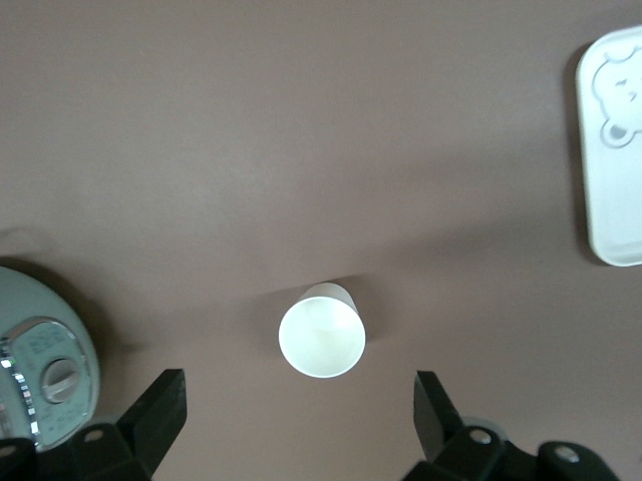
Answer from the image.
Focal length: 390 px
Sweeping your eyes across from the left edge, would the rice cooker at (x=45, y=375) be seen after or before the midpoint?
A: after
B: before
B
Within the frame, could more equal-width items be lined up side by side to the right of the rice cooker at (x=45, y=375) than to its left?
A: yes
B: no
A
